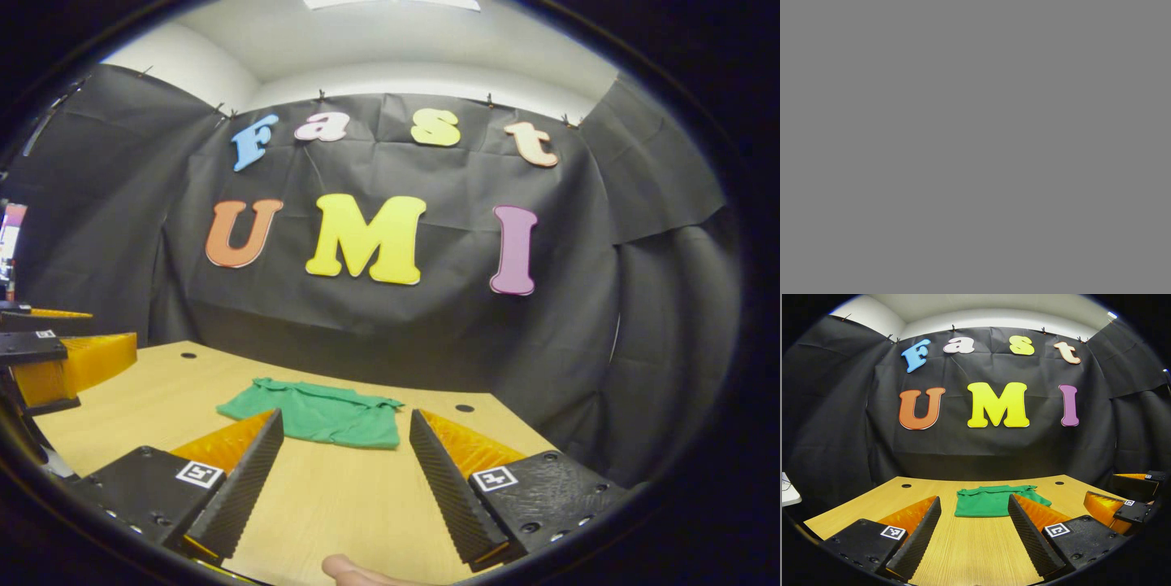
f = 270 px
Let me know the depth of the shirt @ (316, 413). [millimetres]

481 mm

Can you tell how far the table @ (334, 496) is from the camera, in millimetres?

243 mm

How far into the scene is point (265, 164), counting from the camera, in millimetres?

868 mm

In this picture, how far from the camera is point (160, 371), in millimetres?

444 mm

